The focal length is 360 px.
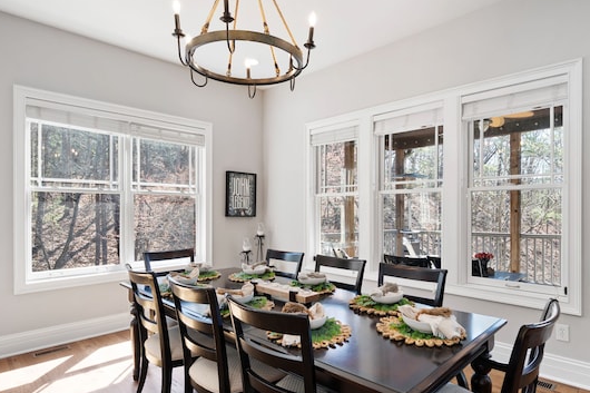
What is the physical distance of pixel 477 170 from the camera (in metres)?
3.32

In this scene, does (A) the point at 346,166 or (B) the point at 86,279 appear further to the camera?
(A) the point at 346,166

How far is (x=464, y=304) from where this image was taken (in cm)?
324

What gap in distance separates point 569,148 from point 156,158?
4.15 m

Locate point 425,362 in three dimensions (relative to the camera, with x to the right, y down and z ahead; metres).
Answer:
(0.50, 0.63, 1.33)

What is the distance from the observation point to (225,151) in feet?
16.3

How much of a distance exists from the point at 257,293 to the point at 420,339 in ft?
4.02

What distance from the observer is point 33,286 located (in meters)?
3.47

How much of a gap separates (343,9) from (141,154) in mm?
2713

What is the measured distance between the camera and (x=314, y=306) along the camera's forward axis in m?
1.78

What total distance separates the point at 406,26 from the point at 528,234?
2.23 metres

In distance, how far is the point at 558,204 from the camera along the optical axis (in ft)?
9.40

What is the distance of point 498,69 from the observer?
3111 millimetres

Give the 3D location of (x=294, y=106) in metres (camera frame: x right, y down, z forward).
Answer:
(0.00, -1.21, 4.93)

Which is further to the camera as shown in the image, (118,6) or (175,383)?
(118,6)

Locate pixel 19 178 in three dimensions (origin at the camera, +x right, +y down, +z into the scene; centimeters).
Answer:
(-256, -16, 343)

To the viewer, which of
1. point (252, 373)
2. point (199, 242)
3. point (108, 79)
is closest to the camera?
point (252, 373)

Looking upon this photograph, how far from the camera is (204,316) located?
6.36ft

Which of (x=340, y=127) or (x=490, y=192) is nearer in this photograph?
(x=490, y=192)

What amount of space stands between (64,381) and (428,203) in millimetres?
3553

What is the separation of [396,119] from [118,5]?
2825 mm

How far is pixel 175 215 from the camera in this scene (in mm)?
4547

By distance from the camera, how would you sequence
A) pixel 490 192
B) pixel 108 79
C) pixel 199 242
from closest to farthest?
1. pixel 490 192
2. pixel 108 79
3. pixel 199 242
